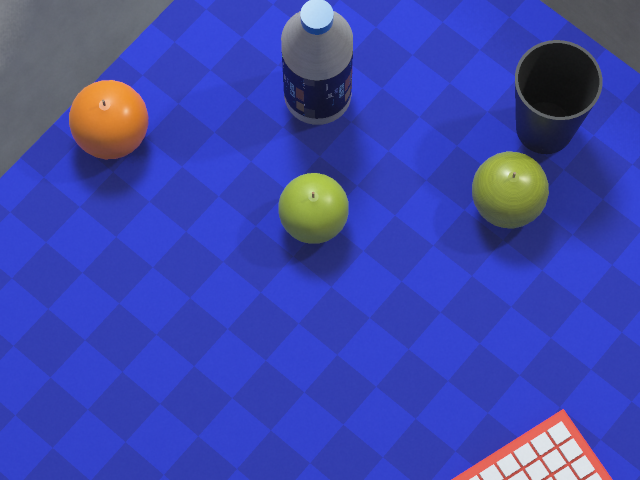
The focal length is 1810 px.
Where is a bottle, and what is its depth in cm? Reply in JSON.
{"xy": [317, 63], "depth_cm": 168.0}
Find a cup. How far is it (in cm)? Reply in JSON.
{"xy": [555, 93], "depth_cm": 178.8}
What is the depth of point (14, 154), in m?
2.507
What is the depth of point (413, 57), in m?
1.827
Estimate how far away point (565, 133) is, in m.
1.728
